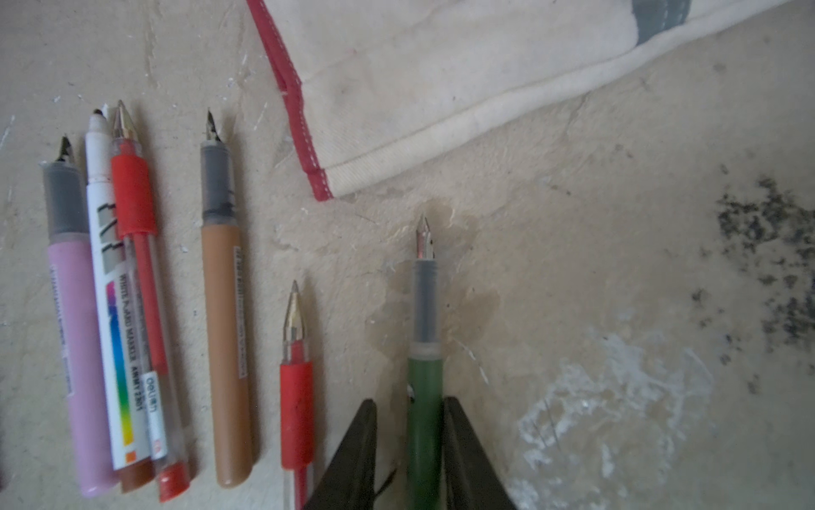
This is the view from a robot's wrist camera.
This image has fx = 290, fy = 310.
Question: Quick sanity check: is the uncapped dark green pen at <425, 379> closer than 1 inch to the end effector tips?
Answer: Yes.

